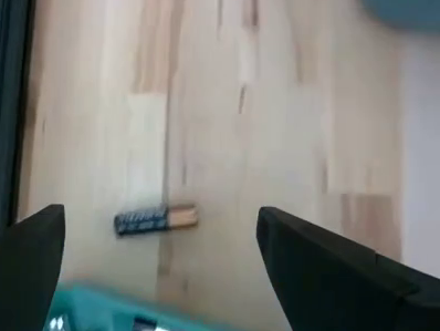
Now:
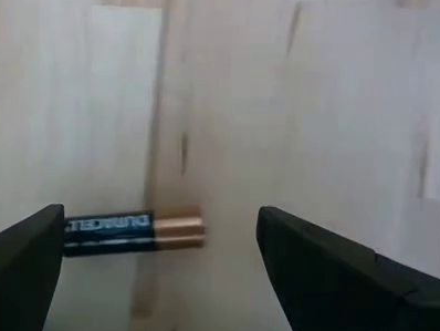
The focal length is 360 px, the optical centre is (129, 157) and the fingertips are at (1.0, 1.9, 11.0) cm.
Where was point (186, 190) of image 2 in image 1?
[187, 193]
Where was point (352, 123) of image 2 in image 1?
[280, 150]
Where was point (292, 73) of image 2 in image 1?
[243, 124]
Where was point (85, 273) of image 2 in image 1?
[129, 248]
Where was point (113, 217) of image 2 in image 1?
[144, 211]
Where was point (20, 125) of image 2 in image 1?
[87, 164]
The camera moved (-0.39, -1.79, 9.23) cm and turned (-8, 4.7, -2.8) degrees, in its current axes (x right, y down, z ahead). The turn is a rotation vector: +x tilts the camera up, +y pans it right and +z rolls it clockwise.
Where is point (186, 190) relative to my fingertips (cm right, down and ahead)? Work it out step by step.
Same point in image 1: (187, 193)
Lens distortion: small
Corrected for the turn = (187, 193) rotated by (8, -4.7, 2.8) degrees = (156, 145)
Parallax in y = 145 - 190 = -45 px
Pixels from centre = 145 - 157 = -12 px
Depth = (focal length * move down - pixels from centre * move ahead) / parallax = (360 * (-1.79) - (-12) * 9.23) / (-45) = (-644.4 - (-110.76)) / (-45) = -533.64 / (-45) = 11.9 cm
Right of the camera = (x - centre x) * depth / focal length = (186 - 129) * 11.9 / 360 = 1.9 cm
Down from the camera = (y - centre y) * depth / focal length = (190 - 157) * 11.9 / 360 = 1.1 cm
From the fingertips = (right, down, depth) - fingertips = (1.9, 1.1, 11.9) - (1.0, 1.9, 11.0) = (0.9, -0.8, 0.9) cm
Would the fingertips close on that exact spot? maybe
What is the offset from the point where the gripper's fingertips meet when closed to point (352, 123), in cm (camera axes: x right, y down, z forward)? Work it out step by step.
Same point in image 1: (280, 150)
Lens distortion: small
Corrected for the turn = (280, 150) rotated by (8, -4.7, 2.8) degrees = (249, 107)
Parallax in x = 249 - 352 = -103 px
Pixels from centre = 249 - 129 = 120 px
Depth = (focal length * move right - pixels from centre * move ahead) / parallax = (360 * (-0.39) - 120 * 9.23) / (-103) = (-140.4 - 1107.6) / (-103) = -1248 / (-103) = 12.1 cm
Right of the camera = (x - centre x) * depth / focal length = (352 - 129) * 12.1 / 360 = 7.5 cm
Down from the camera = (y - centre y) * depth / focal length = (123 - 157) * 12.1 / 360 = -1.1 cm
From the fingertips = (right, down, depth) - fingertips = (7.5, -1.1, 12.1) - (1.0, 1.9, 11.0) = (6.5, -3.0, 1.1) cm
Would the fingertips close on that exact spot? no
